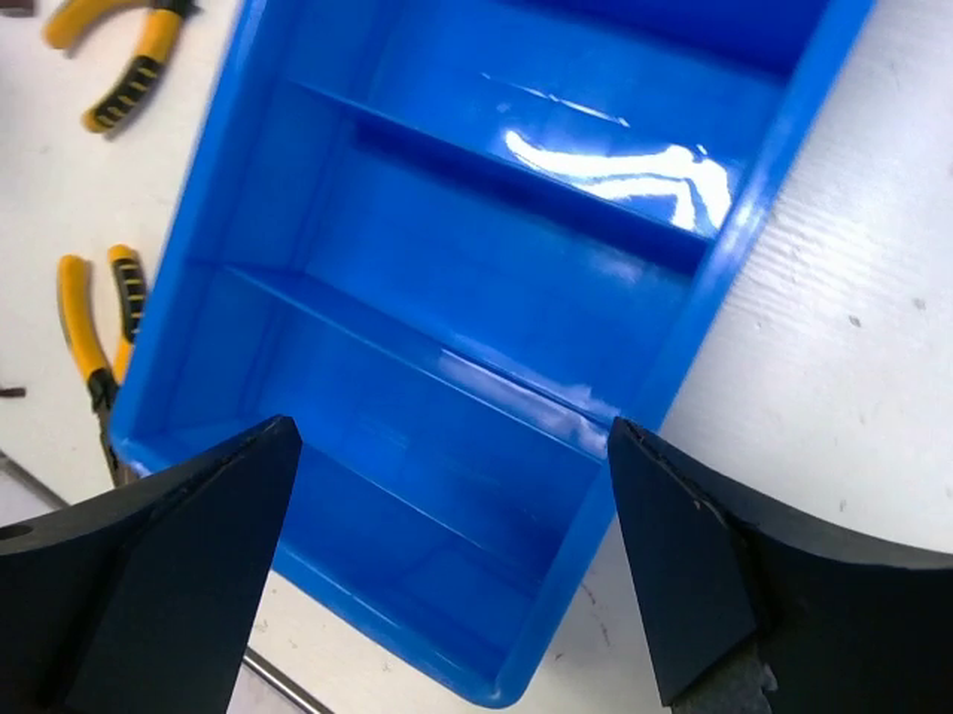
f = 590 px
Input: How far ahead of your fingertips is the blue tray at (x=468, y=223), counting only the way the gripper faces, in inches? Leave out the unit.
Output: 5.5
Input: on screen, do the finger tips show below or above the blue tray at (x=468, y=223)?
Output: below
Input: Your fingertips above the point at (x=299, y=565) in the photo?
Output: yes
